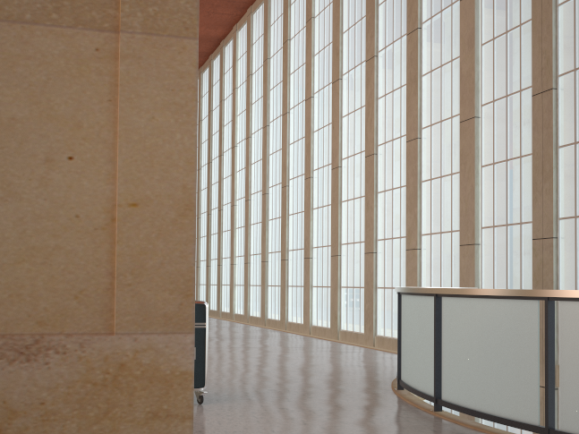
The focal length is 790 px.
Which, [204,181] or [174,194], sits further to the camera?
[204,181]

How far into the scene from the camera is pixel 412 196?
25.4 m

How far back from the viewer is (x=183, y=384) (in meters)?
5.40

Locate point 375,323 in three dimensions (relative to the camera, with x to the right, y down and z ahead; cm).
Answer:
(302, 375, 2781)

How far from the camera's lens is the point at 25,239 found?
204 inches

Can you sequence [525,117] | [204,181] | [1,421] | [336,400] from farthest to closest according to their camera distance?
[204,181] > [525,117] > [336,400] > [1,421]

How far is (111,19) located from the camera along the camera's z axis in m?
5.47

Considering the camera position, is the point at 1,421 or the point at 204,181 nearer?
the point at 1,421

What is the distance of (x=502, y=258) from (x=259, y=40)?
85.5ft

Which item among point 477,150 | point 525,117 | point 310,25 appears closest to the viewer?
point 525,117

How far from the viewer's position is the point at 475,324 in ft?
33.5

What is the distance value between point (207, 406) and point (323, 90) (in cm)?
2393

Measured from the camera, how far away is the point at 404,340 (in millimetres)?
12979

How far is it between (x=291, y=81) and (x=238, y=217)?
36.1 feet

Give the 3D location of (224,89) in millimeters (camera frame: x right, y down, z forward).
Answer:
(-4167, -8067, 50725)

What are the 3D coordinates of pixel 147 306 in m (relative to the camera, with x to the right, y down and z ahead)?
(-0.97, 0.61, 5.36)

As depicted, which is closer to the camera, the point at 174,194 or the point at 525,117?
the point at 174,194

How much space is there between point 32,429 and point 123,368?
70cm

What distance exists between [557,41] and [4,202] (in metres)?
16.6

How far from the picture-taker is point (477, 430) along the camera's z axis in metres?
9.82

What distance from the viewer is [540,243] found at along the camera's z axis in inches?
749

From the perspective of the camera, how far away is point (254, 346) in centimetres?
2252

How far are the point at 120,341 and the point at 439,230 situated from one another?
63.9 feet
